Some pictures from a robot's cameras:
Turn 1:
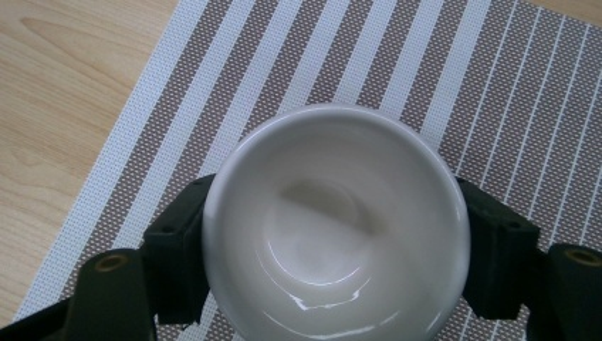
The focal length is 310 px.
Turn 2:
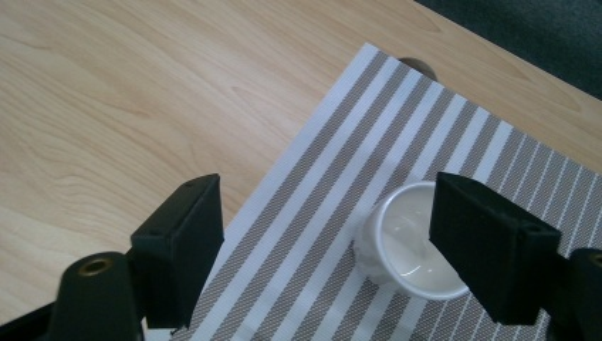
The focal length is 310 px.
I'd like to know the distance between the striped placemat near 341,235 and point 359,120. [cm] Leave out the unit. 9.8
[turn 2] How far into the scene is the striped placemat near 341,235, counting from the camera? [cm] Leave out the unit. 23.2
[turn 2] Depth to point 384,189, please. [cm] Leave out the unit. 24.4
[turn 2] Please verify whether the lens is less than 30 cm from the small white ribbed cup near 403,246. yes
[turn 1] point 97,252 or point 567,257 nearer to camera point 567,257
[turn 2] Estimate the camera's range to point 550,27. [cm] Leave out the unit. 102.1
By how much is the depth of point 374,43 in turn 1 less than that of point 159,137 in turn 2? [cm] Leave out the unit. 9.2
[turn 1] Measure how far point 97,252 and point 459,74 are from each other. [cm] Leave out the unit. 19.5
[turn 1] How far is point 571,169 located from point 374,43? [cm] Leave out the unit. 11.4
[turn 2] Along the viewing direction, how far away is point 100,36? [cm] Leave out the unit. 27.5
